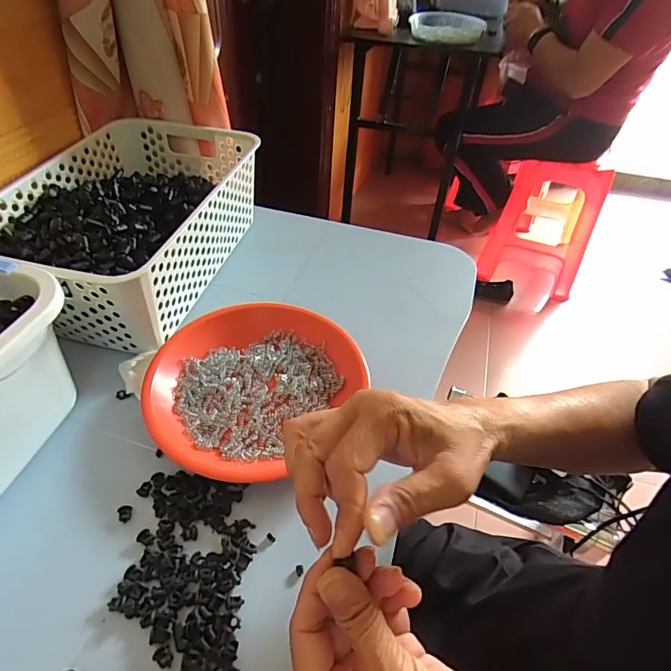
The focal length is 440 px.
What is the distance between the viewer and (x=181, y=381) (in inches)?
15.67

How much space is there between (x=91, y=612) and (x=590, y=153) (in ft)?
4.963

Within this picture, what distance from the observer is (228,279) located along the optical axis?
20.40 inches

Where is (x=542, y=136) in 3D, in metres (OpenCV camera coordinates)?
(0.581, -0.561, 1.276)

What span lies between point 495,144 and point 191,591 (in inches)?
55.72

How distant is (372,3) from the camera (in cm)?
124.4

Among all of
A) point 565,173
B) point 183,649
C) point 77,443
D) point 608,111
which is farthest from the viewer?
point 565,173

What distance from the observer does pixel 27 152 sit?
45.5 cm

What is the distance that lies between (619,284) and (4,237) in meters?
1.900

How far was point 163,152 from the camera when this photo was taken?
1.880 feet

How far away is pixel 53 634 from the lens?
0.868ft

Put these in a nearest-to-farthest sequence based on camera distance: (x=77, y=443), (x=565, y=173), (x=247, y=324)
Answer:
(x=77, y=443), (x=247, y=324), (x=565, y=173)

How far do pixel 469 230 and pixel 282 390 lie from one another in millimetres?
1471

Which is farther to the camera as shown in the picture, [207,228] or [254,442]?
[207,228]

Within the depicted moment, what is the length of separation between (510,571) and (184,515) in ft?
1.107

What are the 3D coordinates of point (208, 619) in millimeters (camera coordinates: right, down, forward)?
(-80, 178, 273)

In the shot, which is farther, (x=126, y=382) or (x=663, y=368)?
(x=663, y=368)

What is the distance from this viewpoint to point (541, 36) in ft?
3.885

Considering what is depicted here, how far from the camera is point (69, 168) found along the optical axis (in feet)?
1.618

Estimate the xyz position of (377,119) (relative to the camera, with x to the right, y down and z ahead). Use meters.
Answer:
(0.132, -0.696, 1.425)

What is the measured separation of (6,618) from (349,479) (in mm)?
239

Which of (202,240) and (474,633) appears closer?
(474,633)

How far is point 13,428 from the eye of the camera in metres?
0.319
